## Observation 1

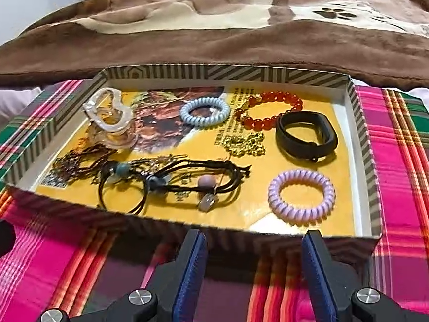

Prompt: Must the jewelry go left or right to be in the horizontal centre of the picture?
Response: Left

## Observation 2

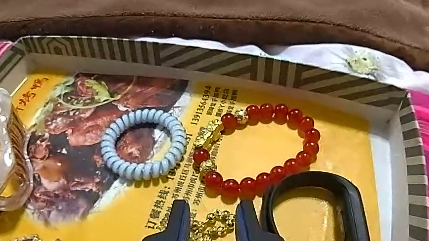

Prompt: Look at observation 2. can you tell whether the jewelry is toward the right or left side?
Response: Left

